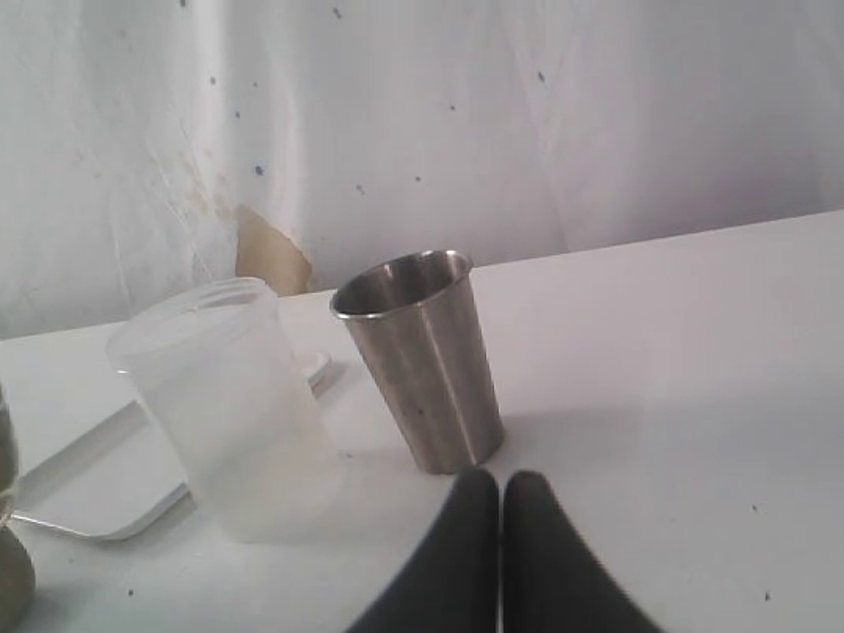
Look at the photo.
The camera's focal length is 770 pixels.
How wide is the frosted plastic cup, so I know how far to open the claw? Round it. Tell me briefly.
Approximately 9 cm.
Camera distance of the frosted plastic cup? Round it. Tell me briefly.
It's 41 cm away.
Give me the longest visible dimension of the frosted plastic cup. Round it. Tell me briefly.
Estimated 15 cm.
